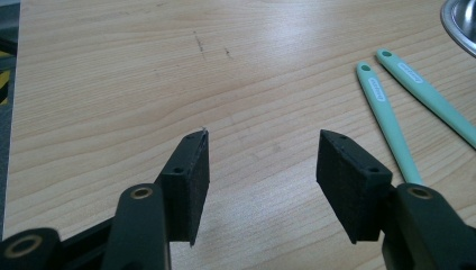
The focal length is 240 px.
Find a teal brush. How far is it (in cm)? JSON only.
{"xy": [387, 120], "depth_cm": 17.4}
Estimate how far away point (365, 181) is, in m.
0.069
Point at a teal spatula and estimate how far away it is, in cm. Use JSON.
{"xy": [429, 96], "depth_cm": 18.7}
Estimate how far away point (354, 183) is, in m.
0.075
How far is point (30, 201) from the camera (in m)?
0.145
